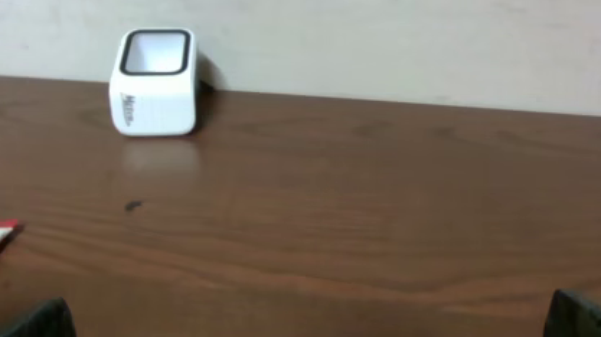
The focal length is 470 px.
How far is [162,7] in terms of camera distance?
57.6 centimetres

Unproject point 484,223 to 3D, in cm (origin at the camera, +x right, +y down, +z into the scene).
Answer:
(15.4, 4.6, 39.0)

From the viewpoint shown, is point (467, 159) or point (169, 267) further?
point (467, 159)

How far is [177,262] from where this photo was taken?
34.3 cm

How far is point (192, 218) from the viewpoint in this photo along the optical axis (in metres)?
0.389

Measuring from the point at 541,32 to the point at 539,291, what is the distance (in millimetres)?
339

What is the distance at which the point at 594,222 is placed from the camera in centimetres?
39.5

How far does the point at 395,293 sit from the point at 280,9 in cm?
37.5

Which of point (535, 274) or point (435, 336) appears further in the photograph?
point (535, 274)

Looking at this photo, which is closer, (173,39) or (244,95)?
(173,39)

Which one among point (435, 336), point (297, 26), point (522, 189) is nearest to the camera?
point (435, 336)

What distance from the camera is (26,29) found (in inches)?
24.22

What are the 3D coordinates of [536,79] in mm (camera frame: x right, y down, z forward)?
(286, -107, 562)

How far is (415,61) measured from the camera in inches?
22.43

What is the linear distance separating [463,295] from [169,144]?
1.064 feet

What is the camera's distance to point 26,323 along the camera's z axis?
81 mm

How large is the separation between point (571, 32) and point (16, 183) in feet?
1.976

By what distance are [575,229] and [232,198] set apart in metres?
0.291

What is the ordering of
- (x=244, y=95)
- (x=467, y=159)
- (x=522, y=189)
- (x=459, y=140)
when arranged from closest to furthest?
1. (x=522, y=189)
2. (x=467, y=159)
3. (x=459, y=140)
4. (x=244, y=95)

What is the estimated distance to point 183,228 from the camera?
378 mm

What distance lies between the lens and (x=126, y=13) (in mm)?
587

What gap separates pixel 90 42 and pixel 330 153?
14.40 inches

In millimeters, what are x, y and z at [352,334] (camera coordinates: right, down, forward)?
(32, 104, 292)
